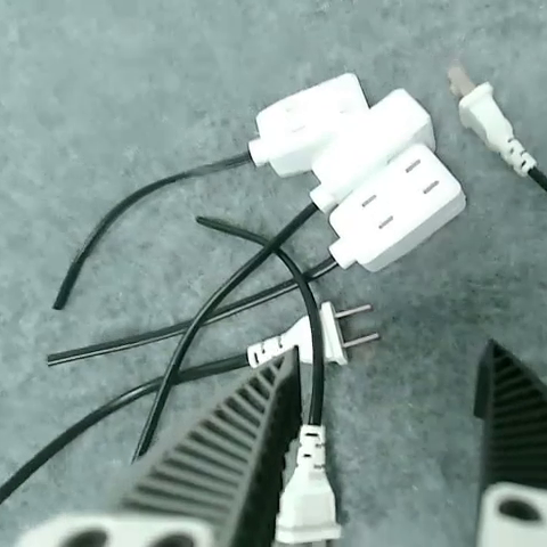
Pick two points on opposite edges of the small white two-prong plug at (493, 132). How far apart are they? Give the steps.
Real span ≈ 4.4 cm
Edges: (453, 65), (516, 171)
Span in the image = √((516 − 453)² + (171 − 65)²) = 123 px
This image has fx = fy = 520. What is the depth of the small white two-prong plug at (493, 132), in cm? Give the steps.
Depth = focal length × real span ÷ span in the image = 520 × 4.4 ÷ 123 = 18.6 cm
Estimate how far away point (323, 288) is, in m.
0.187
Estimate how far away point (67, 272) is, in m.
0.213
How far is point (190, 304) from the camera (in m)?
0.197
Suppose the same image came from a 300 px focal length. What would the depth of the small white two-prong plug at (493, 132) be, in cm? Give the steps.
Depth = focal length × real span ÷ span in the image = 300 × 4.4 ÷ 123 = 10.7 cm
